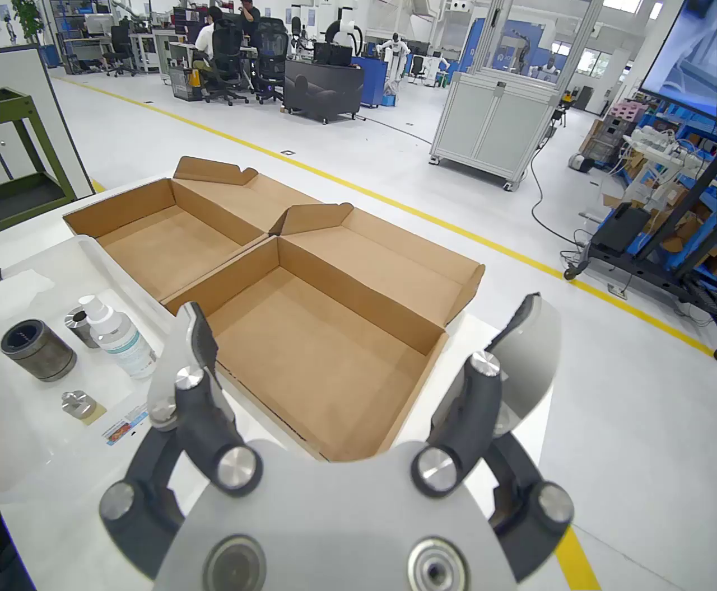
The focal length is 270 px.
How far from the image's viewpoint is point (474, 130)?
2625mm

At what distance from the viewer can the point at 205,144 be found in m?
2.496

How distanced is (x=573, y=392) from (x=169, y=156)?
3160 millimetres

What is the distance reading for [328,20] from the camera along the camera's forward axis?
330.4cm

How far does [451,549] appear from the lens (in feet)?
0.151

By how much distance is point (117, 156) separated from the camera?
6.952ft

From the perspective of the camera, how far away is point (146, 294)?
323 millimetres

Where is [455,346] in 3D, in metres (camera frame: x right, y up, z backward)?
(0.179, -0.103, -0.443)

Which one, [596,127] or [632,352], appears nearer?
[632,352]

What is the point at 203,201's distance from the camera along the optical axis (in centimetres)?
55.0

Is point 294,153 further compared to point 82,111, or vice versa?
point 82,111

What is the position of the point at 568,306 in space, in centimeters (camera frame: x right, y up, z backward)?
(128.6, -13.0, -148.3)

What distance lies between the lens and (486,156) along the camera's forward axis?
2689 millimetres

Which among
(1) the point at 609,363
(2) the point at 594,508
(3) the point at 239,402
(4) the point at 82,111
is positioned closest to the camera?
(3) the point at 239,402

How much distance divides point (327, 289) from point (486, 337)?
0.959 ft

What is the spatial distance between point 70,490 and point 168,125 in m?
3.596

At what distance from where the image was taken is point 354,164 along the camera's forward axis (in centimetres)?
262.6

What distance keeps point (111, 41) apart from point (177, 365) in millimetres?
6942

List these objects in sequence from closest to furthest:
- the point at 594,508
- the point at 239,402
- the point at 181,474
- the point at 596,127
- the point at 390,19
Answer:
the point at 181,474 → the point at 239,402 → the point at 594,508 → the point at 596,127 → the point at 390,19

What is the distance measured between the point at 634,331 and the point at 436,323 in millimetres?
1854

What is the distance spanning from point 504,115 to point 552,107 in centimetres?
39.0

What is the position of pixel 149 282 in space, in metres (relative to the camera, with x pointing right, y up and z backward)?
(-0.345, 0.003, -0.456)
